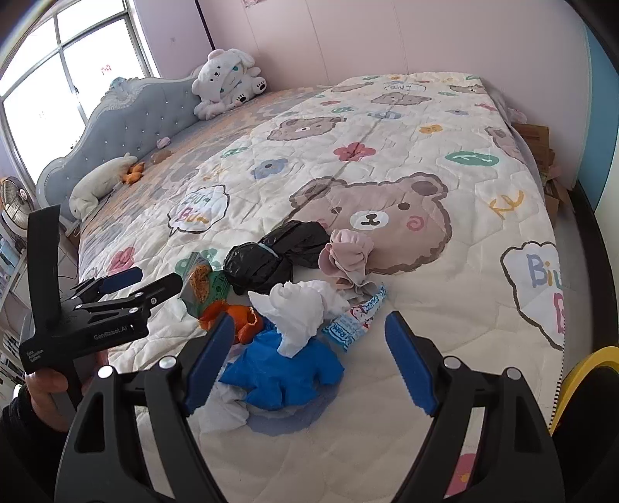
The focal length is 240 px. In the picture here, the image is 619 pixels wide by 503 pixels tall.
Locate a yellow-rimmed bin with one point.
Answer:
(588,387)

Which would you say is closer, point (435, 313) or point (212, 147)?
point (435, 313)

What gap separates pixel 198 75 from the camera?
1.426 metres

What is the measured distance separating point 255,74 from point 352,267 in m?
2.120

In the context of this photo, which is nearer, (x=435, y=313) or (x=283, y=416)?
(x=283, y=416)

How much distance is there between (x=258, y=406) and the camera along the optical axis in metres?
0.143

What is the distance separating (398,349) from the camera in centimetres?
9.9

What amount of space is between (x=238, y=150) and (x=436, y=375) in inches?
28.31

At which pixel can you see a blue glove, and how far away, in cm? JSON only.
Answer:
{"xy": [282, 372], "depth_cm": 15.2}

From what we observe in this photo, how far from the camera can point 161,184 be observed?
73.4 centimetres

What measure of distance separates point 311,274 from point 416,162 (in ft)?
0.886

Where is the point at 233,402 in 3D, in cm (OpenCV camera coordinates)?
(-6.1, 12.0, 15.3)

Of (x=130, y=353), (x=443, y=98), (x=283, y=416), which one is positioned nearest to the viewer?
(x=283, y=416)

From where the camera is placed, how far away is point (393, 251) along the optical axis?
0.793 ft

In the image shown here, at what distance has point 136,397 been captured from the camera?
2.19 inches

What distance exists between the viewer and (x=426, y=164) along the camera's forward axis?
34.5 cm

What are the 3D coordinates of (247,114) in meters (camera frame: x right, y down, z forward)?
(-0.377, -0.816, 1.222)

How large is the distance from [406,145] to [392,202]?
8.26 inches

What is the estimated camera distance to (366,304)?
0.189 metres

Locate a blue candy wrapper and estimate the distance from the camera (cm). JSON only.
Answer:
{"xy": [356, 317], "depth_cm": 18.3}

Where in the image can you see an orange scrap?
[236, 317]
